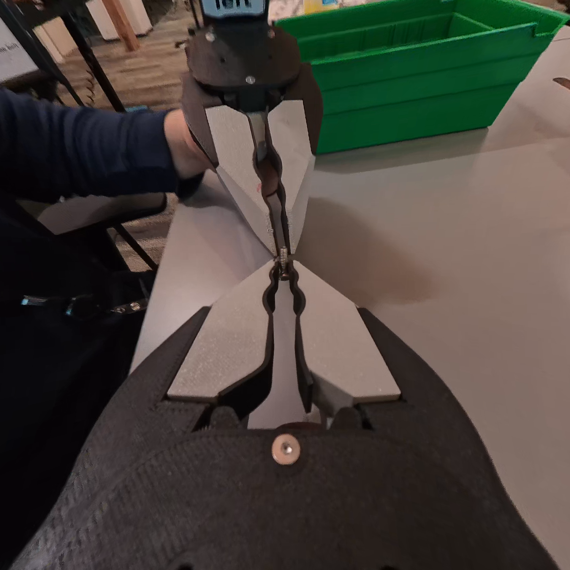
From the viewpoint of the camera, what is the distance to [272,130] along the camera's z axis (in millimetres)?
151

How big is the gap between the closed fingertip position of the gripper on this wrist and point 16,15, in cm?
85.1

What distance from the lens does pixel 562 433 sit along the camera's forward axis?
145 mm

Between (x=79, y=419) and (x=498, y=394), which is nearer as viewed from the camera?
(x=498, y=394)

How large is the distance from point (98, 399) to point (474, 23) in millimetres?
677

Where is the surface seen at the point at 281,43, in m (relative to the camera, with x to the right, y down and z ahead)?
(-0.002, -0.162, 0.161)

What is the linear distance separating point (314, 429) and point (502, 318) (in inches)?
6.58

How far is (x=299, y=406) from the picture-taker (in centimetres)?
16.7

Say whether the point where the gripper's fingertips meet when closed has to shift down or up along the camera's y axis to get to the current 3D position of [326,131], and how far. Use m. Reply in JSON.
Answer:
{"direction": "up", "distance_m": 0.181}

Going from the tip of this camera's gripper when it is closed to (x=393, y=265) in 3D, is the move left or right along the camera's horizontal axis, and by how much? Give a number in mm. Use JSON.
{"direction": "right", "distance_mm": 101}

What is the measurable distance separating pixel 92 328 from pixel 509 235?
43.8 centimetres

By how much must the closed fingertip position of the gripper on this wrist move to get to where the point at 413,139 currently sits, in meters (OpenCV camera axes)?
(0.178, -0.187, 0.178)

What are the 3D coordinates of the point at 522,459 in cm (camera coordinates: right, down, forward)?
(13.9, 10.3, 14.0)

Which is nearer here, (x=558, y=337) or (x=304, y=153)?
(x=304, y=153)

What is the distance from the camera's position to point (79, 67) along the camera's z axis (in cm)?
347.6

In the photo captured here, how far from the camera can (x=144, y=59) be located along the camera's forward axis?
11.353ft

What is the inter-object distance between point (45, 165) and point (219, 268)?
0.256 m

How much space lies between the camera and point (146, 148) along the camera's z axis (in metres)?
0.265

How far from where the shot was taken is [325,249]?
0.793 ft

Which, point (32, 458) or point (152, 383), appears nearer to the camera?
point (152, 383)

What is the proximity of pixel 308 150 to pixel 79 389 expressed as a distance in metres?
0.304

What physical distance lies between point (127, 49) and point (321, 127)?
5.619 metres

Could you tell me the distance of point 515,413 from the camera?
0.153 m

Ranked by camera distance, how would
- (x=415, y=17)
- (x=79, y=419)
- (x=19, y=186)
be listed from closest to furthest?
1. (x=79, y=419)
2. (x=19, y=186)
3. (x=415, y=17)

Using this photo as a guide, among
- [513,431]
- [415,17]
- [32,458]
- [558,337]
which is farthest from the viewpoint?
[415,17]

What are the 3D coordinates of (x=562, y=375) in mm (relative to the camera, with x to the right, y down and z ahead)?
(187, 61, 161)

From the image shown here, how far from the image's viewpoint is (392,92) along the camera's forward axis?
0.271m
